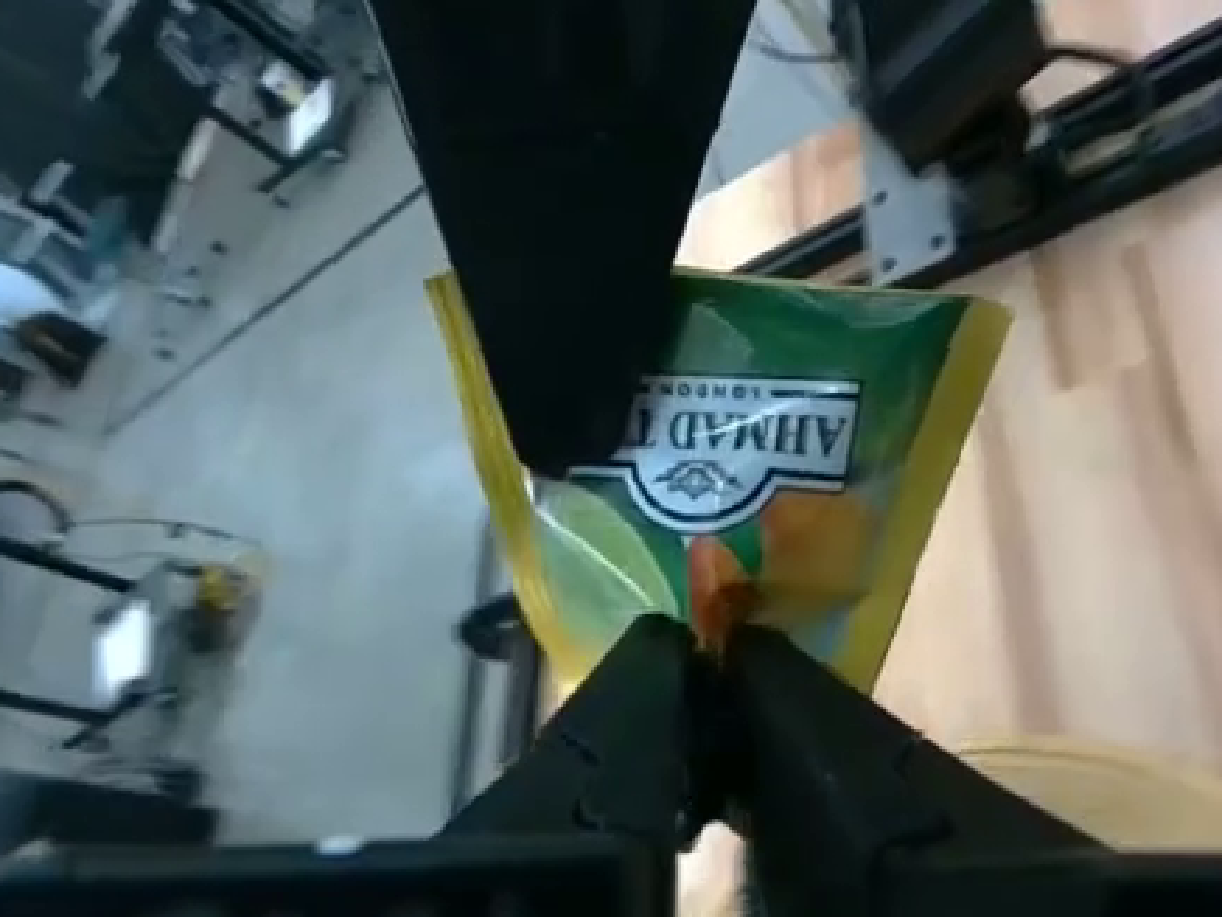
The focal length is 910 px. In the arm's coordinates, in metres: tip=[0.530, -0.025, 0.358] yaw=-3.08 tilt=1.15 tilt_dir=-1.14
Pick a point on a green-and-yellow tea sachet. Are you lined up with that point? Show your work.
Green-and-yellow tea sachet: pixel (808, 436)
Spot straight below the gripper: (716, 660)
Offset right in the picture ≈ 0.026 m
Offset up in the picture ≈ 0.007 m
Picture right, in the arm's axes = (cos(yaw), sin(yaw)) = (cos(-3.08), sin(-3.08)) = (-0.998, -0.062)
Picture up, in the arm's axes = (-sin(yaw), cos(yaw)) = (0.062, -0.998)
Move = offset right × picture right + offset up × picture up = 0.026 × (-0.998, -0.062) + 0.007 × (0.062, -0.998) = (-0.026, -0.009) m
New position = tip + move = (0.530, -0.025) + (-0.026, -0.009) = (0.504, -0.034) m
Length of the move = √((-0.026)² + (-0.009)²) = 0.028 m
Lined up (within 0.02 m)? 0.028 ≥ 0.02, so no
